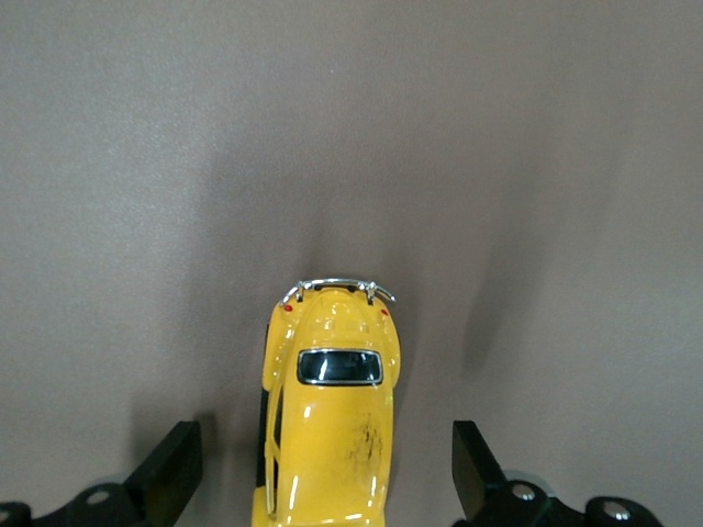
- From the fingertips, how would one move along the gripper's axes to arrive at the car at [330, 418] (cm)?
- right: 0.4cm, up: 2.5cm and back: 4.5cm
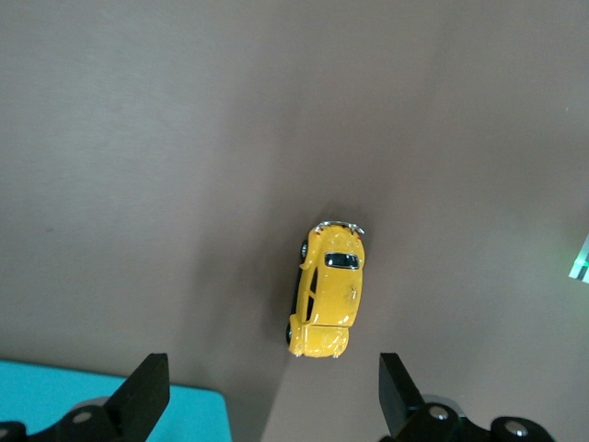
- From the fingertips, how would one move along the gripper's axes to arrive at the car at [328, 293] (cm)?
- right: 3.1cm, up: 0.8cm and forward: 8.2cm
